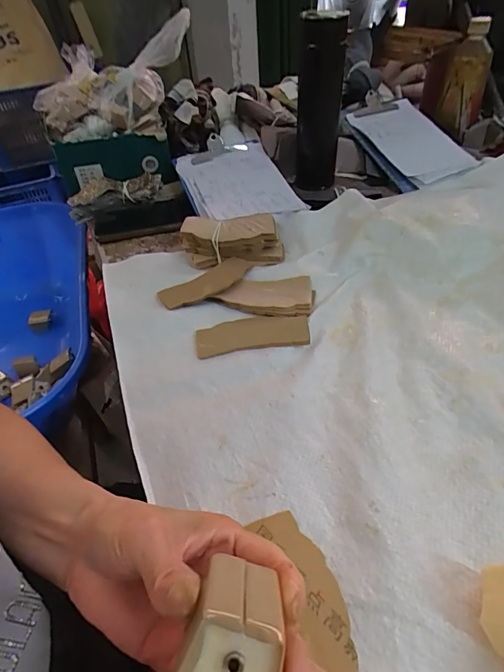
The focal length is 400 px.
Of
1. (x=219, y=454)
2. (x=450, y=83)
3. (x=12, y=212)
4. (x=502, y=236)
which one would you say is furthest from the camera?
(x=12, y=212)

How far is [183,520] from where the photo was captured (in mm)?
215

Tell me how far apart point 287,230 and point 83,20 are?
189.5 cm

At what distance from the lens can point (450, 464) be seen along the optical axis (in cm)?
29.9

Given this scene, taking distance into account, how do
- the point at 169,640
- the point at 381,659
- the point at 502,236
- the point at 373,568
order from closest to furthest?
the point at 169,640 < the point at 381,659 < the point at 373,568 < the point at 502,236

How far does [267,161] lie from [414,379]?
1.398ft

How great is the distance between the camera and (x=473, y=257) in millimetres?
457

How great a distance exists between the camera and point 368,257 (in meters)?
0.478

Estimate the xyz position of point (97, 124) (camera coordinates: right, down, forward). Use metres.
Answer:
(-0.242, -0.331, 0.625)

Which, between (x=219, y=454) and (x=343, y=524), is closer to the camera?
(x=343, y=524)

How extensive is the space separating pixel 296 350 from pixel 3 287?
79.3 centimetres

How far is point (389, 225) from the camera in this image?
0.490 m

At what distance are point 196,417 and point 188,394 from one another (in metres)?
0.028

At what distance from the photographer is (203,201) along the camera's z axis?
567 millimetres

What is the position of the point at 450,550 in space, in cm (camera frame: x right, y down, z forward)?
(12.8, 13.8, 25.6)

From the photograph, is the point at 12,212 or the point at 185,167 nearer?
the point at 185,167

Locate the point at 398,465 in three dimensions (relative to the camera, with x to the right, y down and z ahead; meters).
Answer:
(0.108, 0.095, 0.293)

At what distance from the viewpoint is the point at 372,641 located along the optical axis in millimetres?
222

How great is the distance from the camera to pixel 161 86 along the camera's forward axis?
700 mm

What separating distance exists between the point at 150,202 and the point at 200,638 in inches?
24.26

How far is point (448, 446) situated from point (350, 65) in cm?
73.0

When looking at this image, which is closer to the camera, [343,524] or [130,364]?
[343,524]

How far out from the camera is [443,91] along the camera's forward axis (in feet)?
2.391
